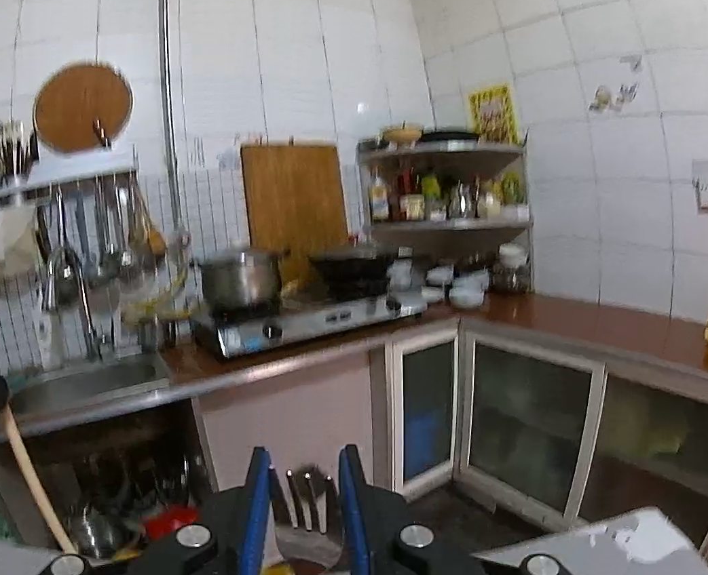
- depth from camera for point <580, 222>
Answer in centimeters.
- That's 151.2 cm.
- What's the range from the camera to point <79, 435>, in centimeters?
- It's 81.2 cm away.
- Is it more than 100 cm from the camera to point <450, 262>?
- Yes.
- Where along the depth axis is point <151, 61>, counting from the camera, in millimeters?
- It's roughly 1283 mm from the lens.
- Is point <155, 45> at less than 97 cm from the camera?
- No.
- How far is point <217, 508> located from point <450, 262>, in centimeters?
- I get 199.7 cm.
